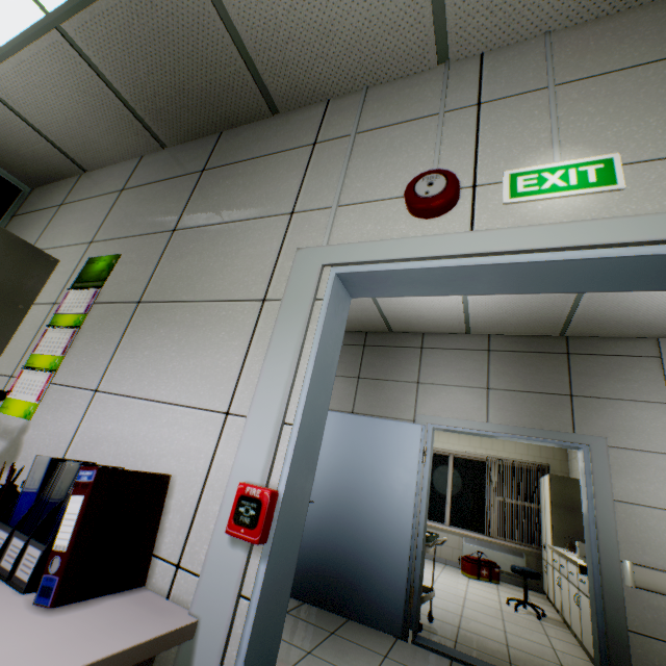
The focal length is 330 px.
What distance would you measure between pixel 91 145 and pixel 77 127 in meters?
0.15

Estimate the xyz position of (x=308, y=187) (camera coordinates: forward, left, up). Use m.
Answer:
(1.66, 0.12, 0.72)

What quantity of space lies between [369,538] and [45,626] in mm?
3399

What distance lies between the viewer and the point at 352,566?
3.54 meters

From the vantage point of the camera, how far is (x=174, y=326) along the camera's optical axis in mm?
1583

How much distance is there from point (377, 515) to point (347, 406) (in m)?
1.35

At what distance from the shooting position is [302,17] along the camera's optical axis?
1.61 m

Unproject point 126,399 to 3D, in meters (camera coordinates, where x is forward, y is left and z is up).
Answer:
(1.49, 0.92, -0.30)

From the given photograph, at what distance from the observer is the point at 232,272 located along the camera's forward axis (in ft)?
5.23

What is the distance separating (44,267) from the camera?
2279mm

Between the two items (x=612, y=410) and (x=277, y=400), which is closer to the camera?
(x=277, y=400)

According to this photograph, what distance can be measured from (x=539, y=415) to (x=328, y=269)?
3403mm

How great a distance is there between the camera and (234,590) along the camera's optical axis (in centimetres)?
95

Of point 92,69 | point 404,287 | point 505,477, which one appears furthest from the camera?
point 505,477

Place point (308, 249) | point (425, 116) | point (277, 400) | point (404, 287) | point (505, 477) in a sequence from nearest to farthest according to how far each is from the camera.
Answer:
point (277, 400), point (404, 287), point (308, 249), point (425, 116), point (505, 477)

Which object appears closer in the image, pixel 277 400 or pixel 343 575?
pixel 277 400

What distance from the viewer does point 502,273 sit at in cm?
114

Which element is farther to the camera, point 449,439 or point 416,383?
point 449,439

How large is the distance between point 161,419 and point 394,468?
3089mm

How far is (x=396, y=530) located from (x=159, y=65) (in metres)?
4.37

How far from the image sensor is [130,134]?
2463mm

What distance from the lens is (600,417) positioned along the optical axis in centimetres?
342

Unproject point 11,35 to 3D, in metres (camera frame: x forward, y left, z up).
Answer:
(1.98, 1.90, 1.76)
